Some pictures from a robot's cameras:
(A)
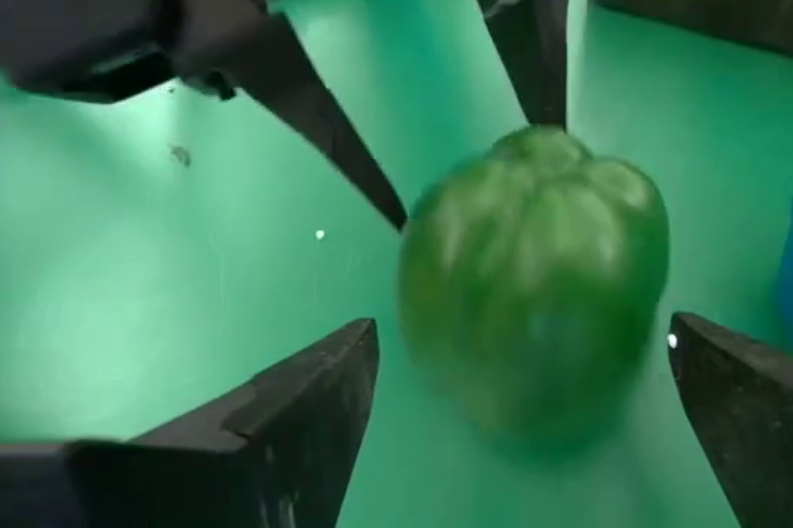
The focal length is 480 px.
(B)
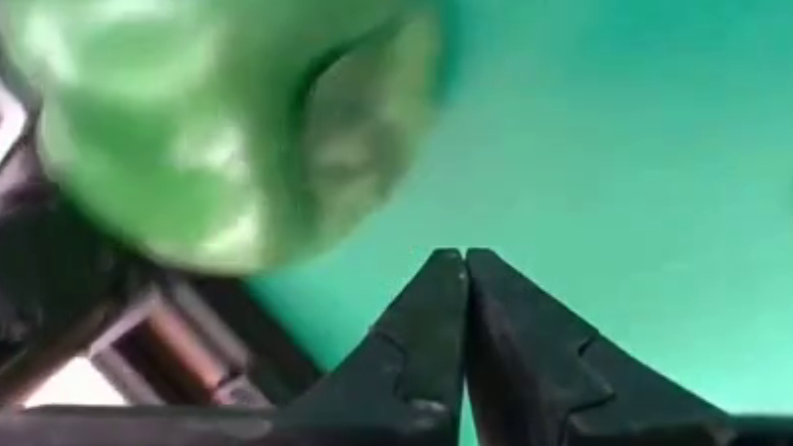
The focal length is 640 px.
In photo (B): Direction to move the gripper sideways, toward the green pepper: left.
